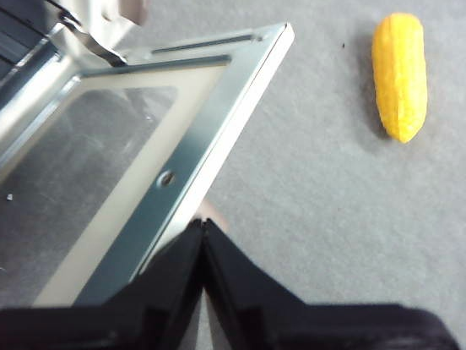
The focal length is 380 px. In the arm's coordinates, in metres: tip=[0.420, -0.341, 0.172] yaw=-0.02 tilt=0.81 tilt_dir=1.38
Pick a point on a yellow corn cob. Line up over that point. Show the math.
Yellow corn cob: pixel (400, 75)
Going straight down, the gripper lands at: (165, 292)
Gap right in the image ≈ 0.202 m
Gap up in the image ≈ 0.186 m
Image right, in the arm's axes = (cos(yaw), sin(yaw)) = (cos(-0.02), sin(-0.02)) = (1.000, -0.020)
Image up, in the arm's axes = (-sin(yaw), cos(yaw)) = (0.020, 1.000)
Move = gap right × image right + gap up × image up = 0.202 × (1.000, -0.020) + 0.186 × (0.020, 1.000) = (0.206, 0.182) m
New position = tip + move = (0.420, -0.341) + (0.206, 0.182) = (0.626, -0.159) m
Distance to move = √(0.206² + 0.182²) = 0.275 m
Already lined up (within 0.02 m)? 0.275 ≥ 0.02, so no
